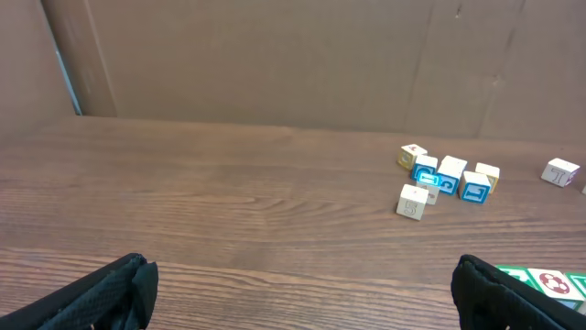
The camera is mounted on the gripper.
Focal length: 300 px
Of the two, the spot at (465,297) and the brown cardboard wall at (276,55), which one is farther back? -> The brown cardboard wall at (276,55).
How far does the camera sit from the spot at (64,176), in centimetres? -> Approx. 43.8 cm.
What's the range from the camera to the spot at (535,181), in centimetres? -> Approx. 45.3 cm.
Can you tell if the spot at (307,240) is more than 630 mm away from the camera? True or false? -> False.
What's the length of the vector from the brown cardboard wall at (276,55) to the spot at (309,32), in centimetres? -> Approx. 7.6 cm.
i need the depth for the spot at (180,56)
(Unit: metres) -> Approx. 0.590 m.
